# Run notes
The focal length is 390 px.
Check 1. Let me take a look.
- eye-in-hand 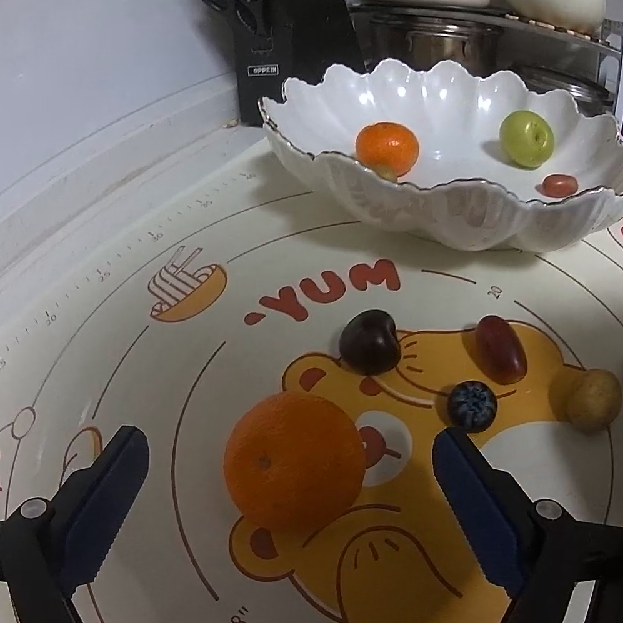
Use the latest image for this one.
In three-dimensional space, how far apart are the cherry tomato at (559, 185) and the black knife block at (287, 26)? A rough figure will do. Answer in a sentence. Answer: The actual distance between the cherry tomato at (559, 185) and the black knife block at (287, 26) is close to 29 centimeters.
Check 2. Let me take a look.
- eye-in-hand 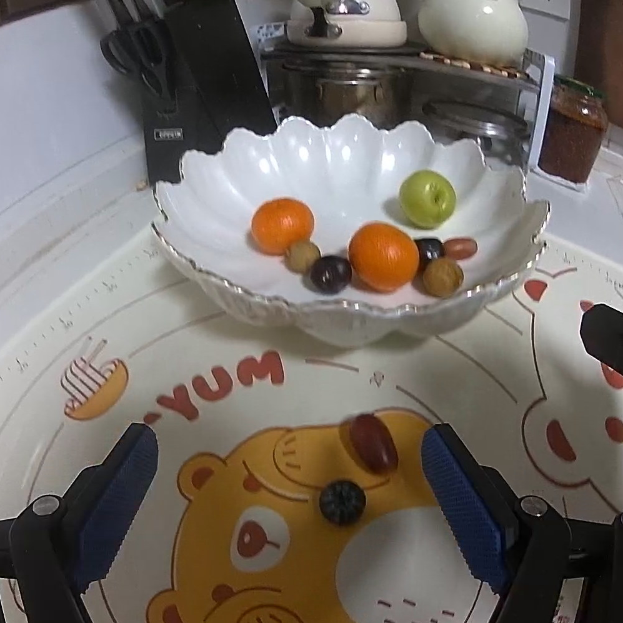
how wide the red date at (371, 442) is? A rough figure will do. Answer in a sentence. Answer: The red date at (371, 442) has a width of 2 centimeters.
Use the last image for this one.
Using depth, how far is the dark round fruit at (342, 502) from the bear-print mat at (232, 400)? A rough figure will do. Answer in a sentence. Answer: Measured in 3D, the distance from the dark round fruit at (342, 502) to the bear-print mat at (232, 400) is 9 centimeters.
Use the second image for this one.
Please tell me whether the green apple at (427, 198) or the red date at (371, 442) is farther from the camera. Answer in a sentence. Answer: Given the green apple at (427, 198) and the red date at (371, 442), the farther one from the lens is the green apple.
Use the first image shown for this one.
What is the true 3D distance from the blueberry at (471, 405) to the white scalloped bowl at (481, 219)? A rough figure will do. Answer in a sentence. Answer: The white scalloped bowl at (481, 219) lies at a distance from the blueberry at (471, 405) of about 8 centimeters.
